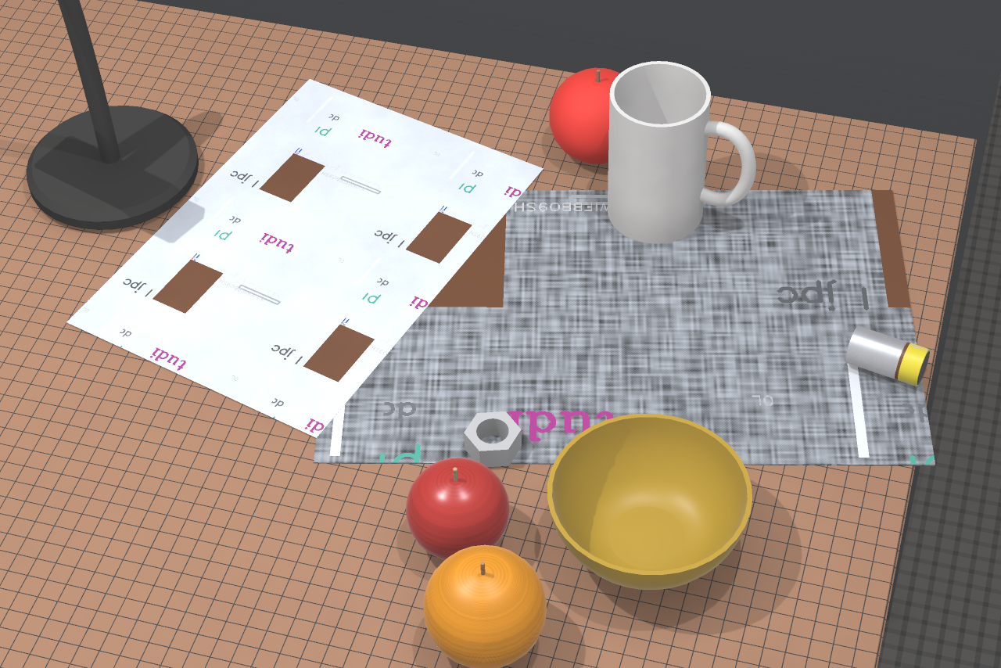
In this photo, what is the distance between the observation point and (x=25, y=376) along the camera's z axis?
1353 millimetres

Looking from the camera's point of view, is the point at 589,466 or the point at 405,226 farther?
the point at 405,226

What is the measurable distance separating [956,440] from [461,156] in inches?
46.78

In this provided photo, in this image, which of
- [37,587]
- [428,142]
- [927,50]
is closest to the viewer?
[37,587]

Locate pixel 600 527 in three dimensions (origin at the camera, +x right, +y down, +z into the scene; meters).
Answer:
(0.062, 0.121, 1.249)

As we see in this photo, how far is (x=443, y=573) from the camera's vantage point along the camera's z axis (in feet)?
3.81

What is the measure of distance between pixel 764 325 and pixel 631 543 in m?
0.21

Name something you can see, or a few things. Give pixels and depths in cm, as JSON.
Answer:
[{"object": "mug", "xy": [665, 155], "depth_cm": 136.0}, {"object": "bowl", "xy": [649, 500], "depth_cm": 126.3}]

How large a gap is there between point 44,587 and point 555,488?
1.054 ft

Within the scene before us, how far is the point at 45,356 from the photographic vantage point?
1.37 metres

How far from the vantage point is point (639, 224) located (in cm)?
141.3

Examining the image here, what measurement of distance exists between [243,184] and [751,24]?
0.51 meters

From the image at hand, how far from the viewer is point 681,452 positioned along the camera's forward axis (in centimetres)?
125.8

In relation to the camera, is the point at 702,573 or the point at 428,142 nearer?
the point at 702,573

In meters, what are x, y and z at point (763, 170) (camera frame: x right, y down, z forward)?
(0.194, -0.121, 1.473)

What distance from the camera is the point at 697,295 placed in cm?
138.7

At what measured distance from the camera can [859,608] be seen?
3.966 ft

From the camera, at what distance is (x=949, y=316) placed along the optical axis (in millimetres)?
1928
